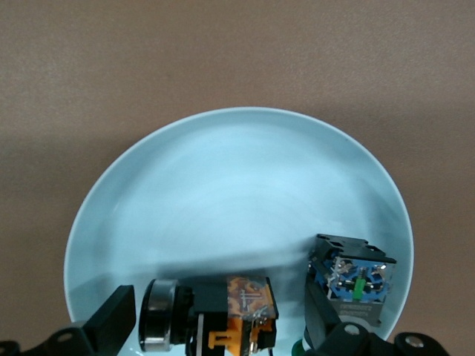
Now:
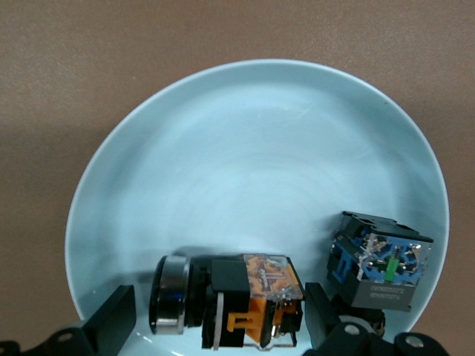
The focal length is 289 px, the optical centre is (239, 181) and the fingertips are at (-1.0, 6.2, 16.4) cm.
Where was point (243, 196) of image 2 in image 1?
[225, 222]
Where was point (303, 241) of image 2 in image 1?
[282, 261]
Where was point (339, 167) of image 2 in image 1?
[312, 195]
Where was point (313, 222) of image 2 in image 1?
[290, 244]
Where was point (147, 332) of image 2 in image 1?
[140, 348]
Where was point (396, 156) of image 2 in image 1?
[364, 184]
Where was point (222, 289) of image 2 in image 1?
[203, 310]
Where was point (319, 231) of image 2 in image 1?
[296, 252]
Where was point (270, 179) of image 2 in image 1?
[249, 206]
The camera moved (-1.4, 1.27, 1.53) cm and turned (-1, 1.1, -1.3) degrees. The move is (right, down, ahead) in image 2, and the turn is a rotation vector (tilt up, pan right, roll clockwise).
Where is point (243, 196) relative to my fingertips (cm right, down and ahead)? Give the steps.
Match in image 1: (225, 222)
Lens distortion: small
Corrected for the turn = (225, 222) rotated by (1, -1.1, 1.3) degrees = (219, 217)
Parallax in x = 219 - 243 = -24 px
Pixels from centre = 219 - 239 = -20 px
Depth = (focal length * move right - pixels from centre * move ahead) / parallax = (289 * (-1.4) - (-20) * 1.53) / (-24) = (-404.6 - (-30.6)) / (-24) = -374 / (-24) = 15.6 cm
Right of the camera = (x - centre x) * depth / focal length = (243 - 239) * 15.6 / 289 = 0.2 cm
Down from the camera = (y - centre y) * depth / focal length = (196 - 181) * 15.6 / 289 = 0.8 cm
From the fingertips = (right, down, depth) - fingertips = (0.2, 0.8, 15.6) - (-1.0, 6.2, 16.4) = (1.2, -5.4, -0.8) cm
Is that point where the fingertips would close? no
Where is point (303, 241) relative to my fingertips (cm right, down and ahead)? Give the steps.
Match in image 1: (282, 261)
Lens distortion: small
Corrected for the turn = (282, 261) rotated by (1, -1.1, 1.3) degrees = (274, 256)
Parallax in x = 274 - 303 = -29 px
Pixels from centre = 274 - 239 = 35 px
Depth = (focal length * move right - pixels from centre * move ahead) / parallax = (289 * (-1.4) - 35 * 1.53) / (-29) = (-404.6 - 53.55) / (-29) = -458.15 / (-29) = 15.8 cm
Right of the camera = (x - centre x) * depth / focal length = (303 - 239) * 15.8 / 289 = 3.5 cm
Down from the camera = (y - centre y) * depth / focal length = (241 - 181) * 15.8 / 289 = 3.3 cm
From the fingertips = (right, down, depth) - fingertips = (3.5, 3.3, 15.8) - (-1.0, 6.2, 16.4) = (4.5, -2.9, -0.6) cm
Is that point where the fingertips would close? no
